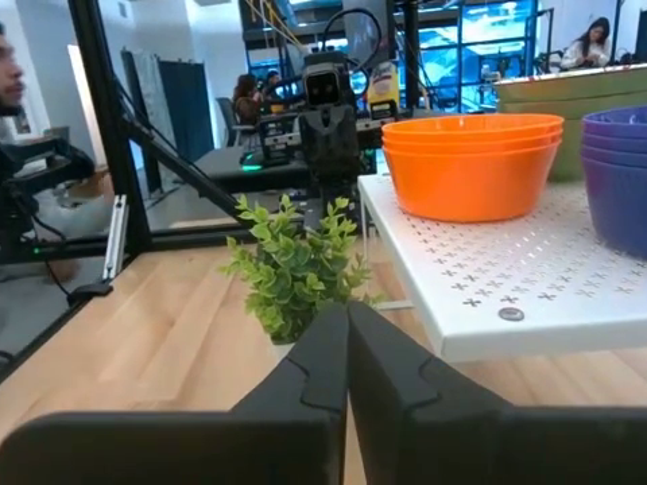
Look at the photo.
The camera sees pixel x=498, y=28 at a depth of 4.37 metres.
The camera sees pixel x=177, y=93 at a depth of 4.61 metres.
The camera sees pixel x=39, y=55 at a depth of 3.89 metres.
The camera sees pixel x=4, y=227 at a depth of 0.77 metres.
